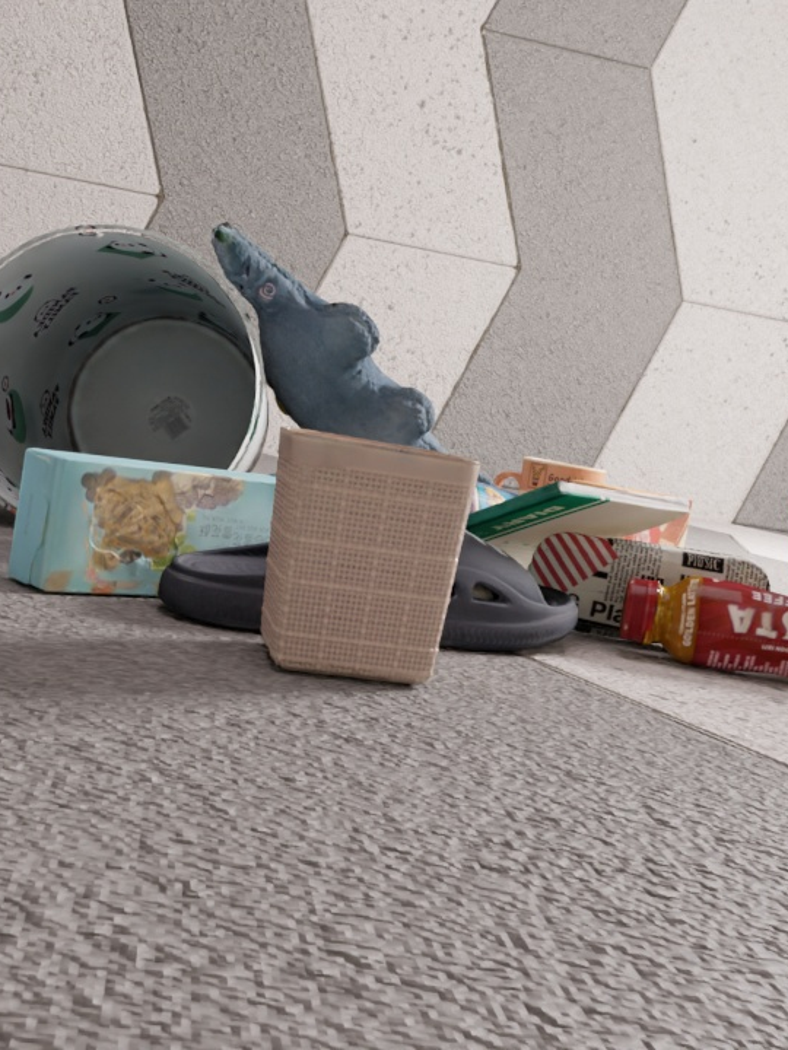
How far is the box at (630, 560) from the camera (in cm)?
89.7
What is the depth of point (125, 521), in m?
0.762
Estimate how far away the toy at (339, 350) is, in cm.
120.0
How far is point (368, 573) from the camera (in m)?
0.612
